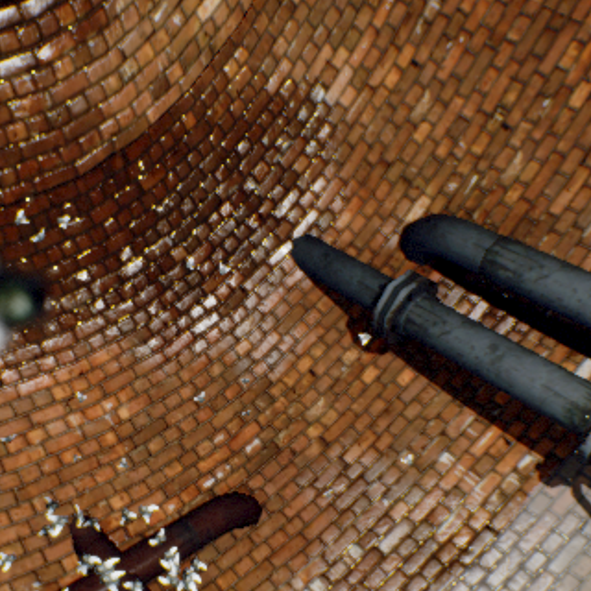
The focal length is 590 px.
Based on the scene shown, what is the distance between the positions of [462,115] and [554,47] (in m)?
0.66

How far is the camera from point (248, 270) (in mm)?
4127

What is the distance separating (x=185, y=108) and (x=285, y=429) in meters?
2.13

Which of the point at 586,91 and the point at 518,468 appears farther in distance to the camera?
the point at 586,91

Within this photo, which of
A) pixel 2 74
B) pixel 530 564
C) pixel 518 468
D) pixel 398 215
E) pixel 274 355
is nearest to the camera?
pixel 2 74

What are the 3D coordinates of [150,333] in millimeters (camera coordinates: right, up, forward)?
(-960, -257, 3785)

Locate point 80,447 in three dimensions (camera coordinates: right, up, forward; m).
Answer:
(-1.31, -0.93, 3.36)

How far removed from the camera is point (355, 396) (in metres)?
4.11

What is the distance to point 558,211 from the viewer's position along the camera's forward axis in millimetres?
4298

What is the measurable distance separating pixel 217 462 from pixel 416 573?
4.56 ft

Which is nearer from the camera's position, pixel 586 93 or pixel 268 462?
pixel 268 462

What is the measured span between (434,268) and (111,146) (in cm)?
231

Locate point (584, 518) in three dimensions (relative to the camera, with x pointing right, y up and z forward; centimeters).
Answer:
(165, -131, 351)

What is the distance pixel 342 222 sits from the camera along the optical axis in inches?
171

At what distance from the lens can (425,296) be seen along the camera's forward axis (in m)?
3.73

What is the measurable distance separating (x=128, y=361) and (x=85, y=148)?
128cm

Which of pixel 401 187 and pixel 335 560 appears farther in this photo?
pixel 401 187

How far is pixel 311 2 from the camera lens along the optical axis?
403 cm

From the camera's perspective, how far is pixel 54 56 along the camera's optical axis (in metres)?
2.95

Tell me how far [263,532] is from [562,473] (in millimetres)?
1838

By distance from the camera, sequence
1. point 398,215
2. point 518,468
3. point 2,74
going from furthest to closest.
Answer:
point 398,215 > point 518,468 > point 2,74

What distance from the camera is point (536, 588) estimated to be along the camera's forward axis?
11.0ft

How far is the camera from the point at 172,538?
123 inches
